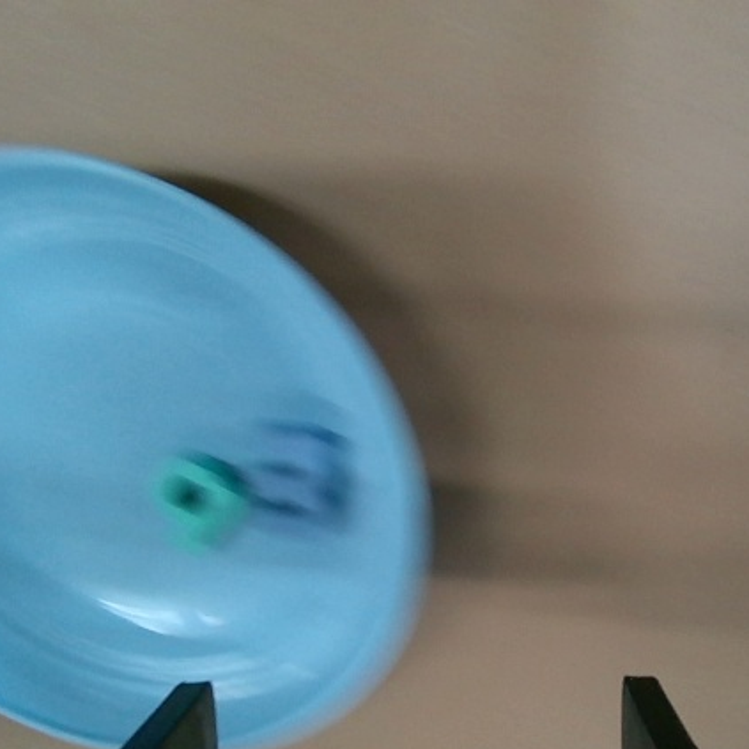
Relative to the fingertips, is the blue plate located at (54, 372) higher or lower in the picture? Higher
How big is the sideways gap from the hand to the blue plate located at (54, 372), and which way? Left: 119 mm
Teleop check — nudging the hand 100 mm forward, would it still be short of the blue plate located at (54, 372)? No
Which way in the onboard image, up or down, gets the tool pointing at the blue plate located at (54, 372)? Up
